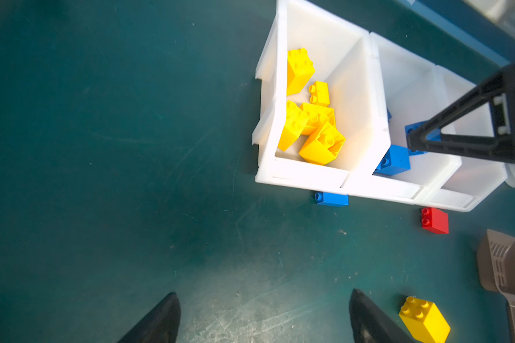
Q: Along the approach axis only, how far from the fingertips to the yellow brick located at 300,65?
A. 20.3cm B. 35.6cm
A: A. 20.3cm
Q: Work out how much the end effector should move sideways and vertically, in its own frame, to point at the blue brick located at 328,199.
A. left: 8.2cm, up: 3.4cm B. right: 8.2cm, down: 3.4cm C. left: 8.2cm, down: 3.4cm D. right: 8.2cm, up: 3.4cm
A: B. right: 8.2cm, down: 3.4cm
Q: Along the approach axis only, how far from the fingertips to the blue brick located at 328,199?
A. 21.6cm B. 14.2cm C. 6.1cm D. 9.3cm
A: B. 14.2cm
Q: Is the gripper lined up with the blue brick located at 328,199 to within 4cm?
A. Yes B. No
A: B. No
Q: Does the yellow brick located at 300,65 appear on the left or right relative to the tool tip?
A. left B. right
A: B. right
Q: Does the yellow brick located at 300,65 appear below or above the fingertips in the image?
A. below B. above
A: B. above
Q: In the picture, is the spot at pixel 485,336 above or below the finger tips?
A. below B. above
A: A. below
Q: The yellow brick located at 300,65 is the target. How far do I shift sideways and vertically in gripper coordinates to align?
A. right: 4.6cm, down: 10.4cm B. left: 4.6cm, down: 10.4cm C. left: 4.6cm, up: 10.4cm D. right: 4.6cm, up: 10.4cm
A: D. right: 4.6cm, up: 10.4cm
